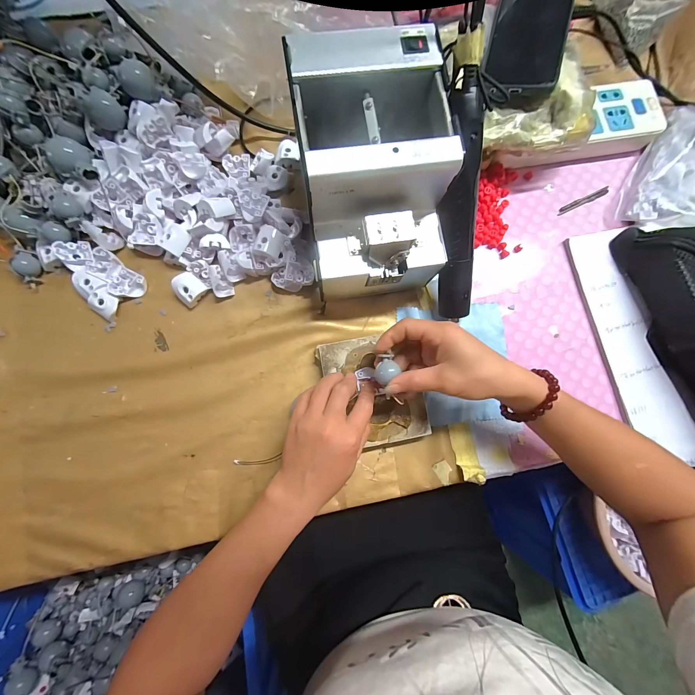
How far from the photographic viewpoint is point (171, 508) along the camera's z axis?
12.78 inches

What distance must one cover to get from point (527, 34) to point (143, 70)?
43.5 cm

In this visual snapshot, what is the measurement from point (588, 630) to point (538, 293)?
143.5cm

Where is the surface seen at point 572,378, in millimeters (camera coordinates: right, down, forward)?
(273, 38, 366)

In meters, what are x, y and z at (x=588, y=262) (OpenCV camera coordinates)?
(0.310, -0.109, 0.389)

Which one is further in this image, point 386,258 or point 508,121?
point 508,121

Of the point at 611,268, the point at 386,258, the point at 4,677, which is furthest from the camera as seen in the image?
the point at 4,677

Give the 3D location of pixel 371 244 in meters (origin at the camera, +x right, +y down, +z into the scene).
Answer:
(0.021, -0.091, 0.267)

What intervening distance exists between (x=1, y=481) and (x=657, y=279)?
30.38 inches

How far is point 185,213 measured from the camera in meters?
0.341

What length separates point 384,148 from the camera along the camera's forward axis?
0.761ft

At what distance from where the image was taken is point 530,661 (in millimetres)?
191

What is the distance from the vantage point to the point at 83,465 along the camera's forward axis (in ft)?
1.072

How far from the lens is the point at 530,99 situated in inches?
13.52

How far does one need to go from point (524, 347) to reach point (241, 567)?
1.225 feet

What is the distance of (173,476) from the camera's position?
328 millimetres

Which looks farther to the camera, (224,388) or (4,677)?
(4,677)

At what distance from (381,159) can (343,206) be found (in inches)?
2.41

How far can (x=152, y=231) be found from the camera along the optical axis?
0.336m

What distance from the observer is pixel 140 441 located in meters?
0.330

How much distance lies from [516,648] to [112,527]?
38.1 centimetres

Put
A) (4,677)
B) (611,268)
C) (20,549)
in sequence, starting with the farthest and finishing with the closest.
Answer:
(4,677) > (611,268) > (20,549)

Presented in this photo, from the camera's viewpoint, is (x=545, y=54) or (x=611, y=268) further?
(x=611, y=268)
